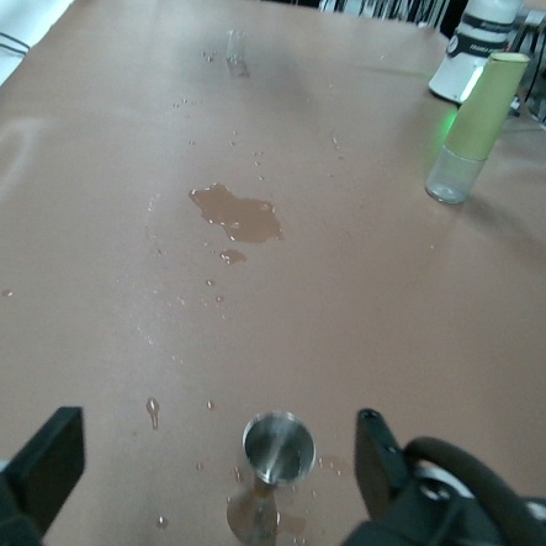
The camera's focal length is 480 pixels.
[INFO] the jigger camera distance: 32.0 centimeters
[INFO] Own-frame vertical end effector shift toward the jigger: down
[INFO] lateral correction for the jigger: right
